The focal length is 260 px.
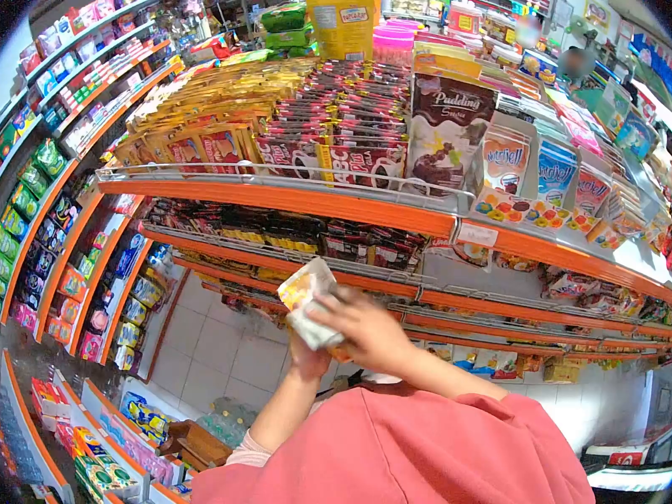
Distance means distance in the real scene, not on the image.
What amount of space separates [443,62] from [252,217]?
466mm

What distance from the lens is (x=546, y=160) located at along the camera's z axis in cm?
25.0

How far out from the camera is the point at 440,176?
297mm

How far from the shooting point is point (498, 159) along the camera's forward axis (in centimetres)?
28.7

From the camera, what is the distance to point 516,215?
284mm

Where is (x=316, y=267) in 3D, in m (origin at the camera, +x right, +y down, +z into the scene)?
(-0.032, 0.026, 0.430)

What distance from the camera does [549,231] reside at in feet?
0.950

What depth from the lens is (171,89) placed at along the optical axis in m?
0.505

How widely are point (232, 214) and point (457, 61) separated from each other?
0.525 metres

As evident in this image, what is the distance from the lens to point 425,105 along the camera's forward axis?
9.07 inches

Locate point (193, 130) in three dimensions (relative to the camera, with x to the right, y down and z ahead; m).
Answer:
(-0.224, -0.193, 0.330)

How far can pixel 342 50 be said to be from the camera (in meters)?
0.467

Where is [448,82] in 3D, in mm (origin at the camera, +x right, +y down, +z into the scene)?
(112, -172, 201)

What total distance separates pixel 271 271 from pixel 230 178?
37.1cm

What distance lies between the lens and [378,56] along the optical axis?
0.479 meters
